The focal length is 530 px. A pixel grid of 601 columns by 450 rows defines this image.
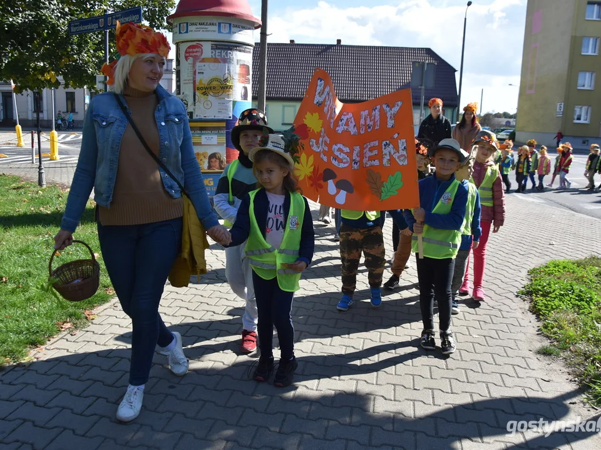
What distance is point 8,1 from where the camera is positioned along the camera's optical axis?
35.7 feet

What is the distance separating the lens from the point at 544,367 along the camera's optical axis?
13.9 ft

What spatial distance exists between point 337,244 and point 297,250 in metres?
4.54

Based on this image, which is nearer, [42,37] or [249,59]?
[249,59]

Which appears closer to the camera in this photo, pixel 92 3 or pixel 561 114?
pixel 92 3

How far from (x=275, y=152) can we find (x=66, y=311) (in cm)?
266

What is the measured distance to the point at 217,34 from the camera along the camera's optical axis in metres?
8.18

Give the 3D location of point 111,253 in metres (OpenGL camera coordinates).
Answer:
(-1.13, -0.17, -3.15)

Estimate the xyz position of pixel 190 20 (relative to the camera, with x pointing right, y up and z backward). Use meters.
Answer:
(-1.71, 3.17, -8.14)

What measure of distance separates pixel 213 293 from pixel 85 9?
9.93 m

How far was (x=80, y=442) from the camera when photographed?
9.90 feet

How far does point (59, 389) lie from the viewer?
360 centimetres

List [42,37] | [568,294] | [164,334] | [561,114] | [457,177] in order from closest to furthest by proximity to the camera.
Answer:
1. [164,334]
2. [457,177]
3. [568,294]
4. [42,37]
5. [561,114]

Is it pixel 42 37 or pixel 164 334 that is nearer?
pixel 164 334

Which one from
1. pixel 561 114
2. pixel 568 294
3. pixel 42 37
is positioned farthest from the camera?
pixel 561 114

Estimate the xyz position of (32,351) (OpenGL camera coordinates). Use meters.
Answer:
(-2.13, -1.01, -4.17)

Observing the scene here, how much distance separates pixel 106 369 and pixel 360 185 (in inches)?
96.5

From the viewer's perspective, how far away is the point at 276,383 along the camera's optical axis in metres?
3.72

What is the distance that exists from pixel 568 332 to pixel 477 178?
6.15ft

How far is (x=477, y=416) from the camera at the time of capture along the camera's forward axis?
3.43 metres

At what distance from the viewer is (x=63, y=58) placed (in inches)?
440

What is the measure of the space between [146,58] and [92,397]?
2227 mm

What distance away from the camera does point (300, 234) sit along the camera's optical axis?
3629 mm
